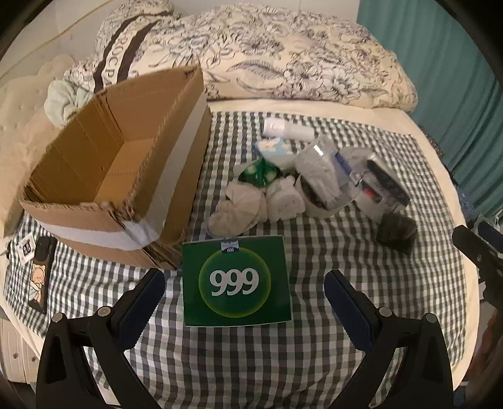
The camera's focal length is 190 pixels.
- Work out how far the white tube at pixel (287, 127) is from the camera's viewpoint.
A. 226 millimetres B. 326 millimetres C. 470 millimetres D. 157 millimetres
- B
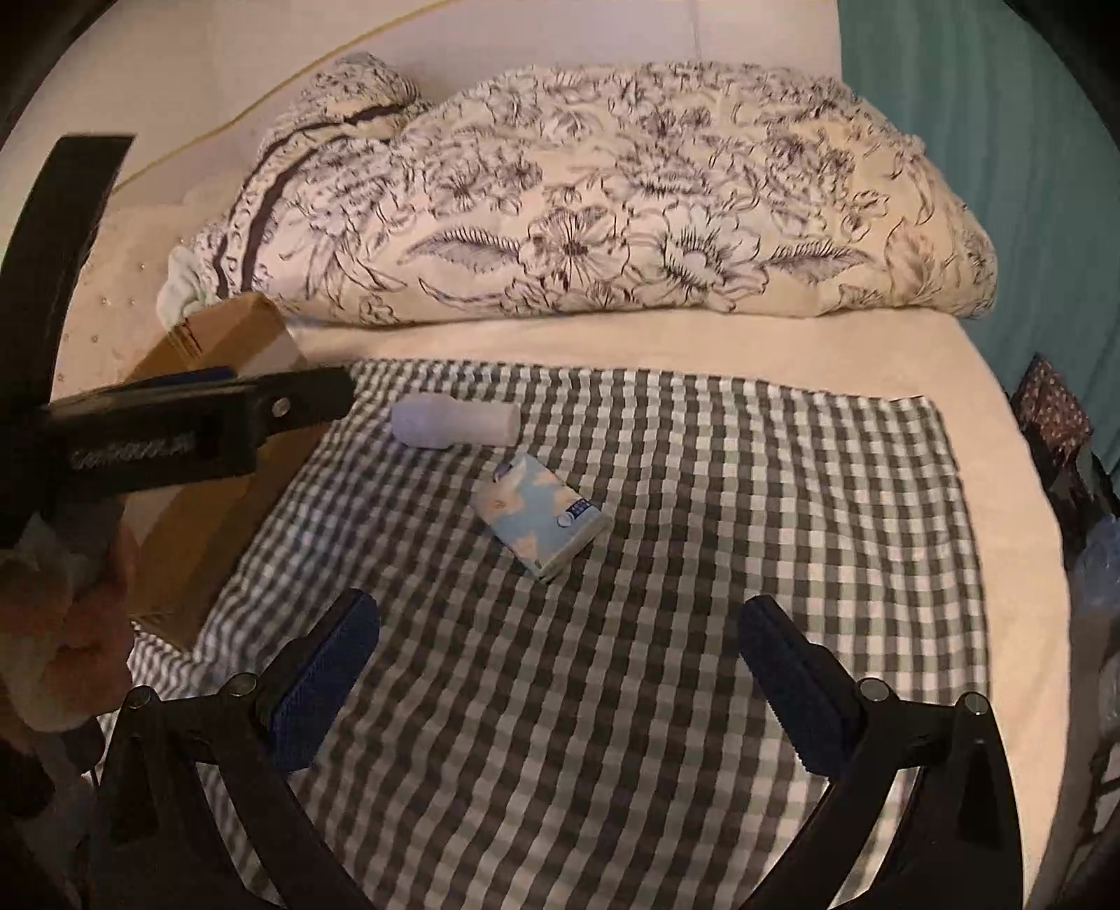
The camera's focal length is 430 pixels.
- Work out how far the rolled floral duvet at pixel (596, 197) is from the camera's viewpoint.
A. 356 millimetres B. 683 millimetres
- A
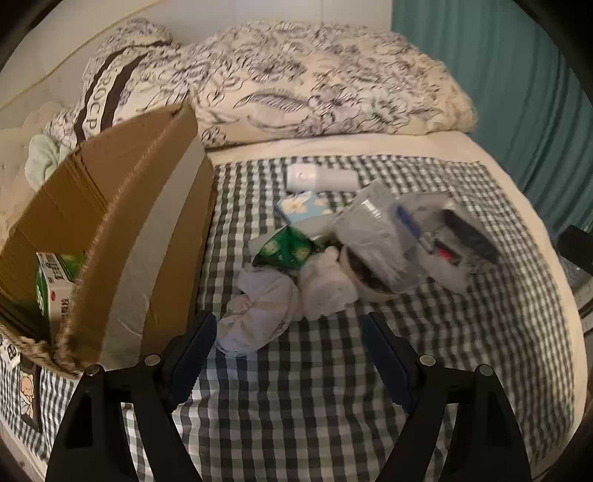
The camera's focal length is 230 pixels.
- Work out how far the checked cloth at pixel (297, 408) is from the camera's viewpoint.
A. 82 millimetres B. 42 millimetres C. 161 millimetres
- C
